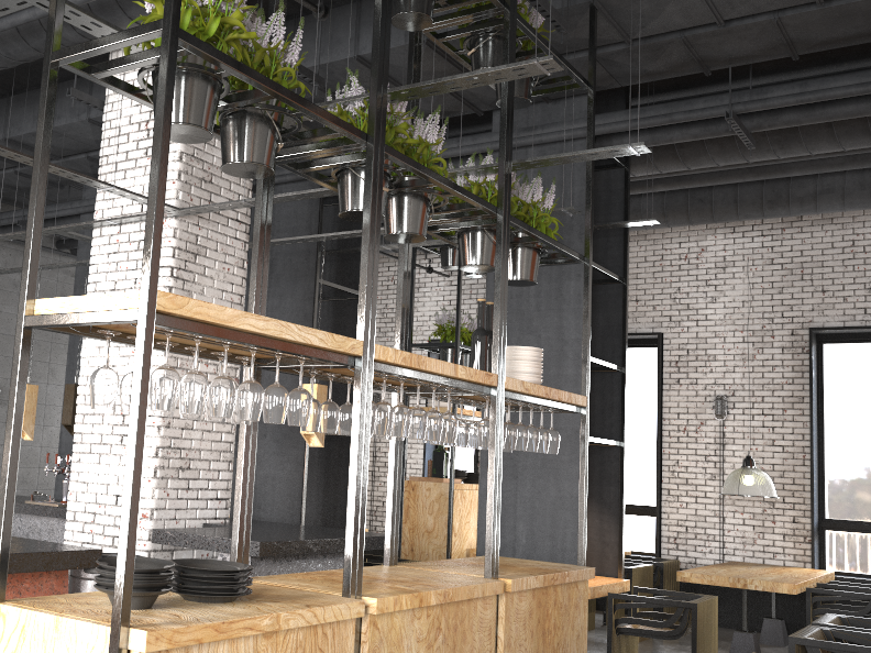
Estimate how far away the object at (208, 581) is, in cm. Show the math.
Endpoints: (174, 580), (252, 581)
Physical span ≈ 27.9 cm
Apparent span = sqrt((252 - 174)^2 + (581 - 580)^2) = 78 px
Focal length ≈ 980 px
Depth = focal length * physical span / apparent span = 980 * 27.9 / 78 = 350.5 cm
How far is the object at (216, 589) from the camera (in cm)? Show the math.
Endpoints: (171, 589), (250, 589)
Physical span ≈ 27.9 cm
Apparent span = 250 - 171 = 79 px
Depth = focal length * physical span / apparent span = 980 * 27.9 / 79 = 346.1 cm
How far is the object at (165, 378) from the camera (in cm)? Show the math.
Endpoints: (170, 336), (158, 411)
Physical span ≈ 27.6 cm
Apparent span = sqrt((170 - 158)^2 + (411 - 336)^2) = 76 px
Depth = focal length * physical span / apparent span = 980 * 27.6 / 76 = 355.9 cm
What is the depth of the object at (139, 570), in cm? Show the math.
Endpoints: (96, 571), (173, 569)
Physical span ≈ 25.5 cm
Apparent span = sqrt((173 - 96)^2 + (571 - 569)^2) = 77 px
Depth = focal length * physical span / apparent span = 980 * 25.5 / 77 = 324.5 cm
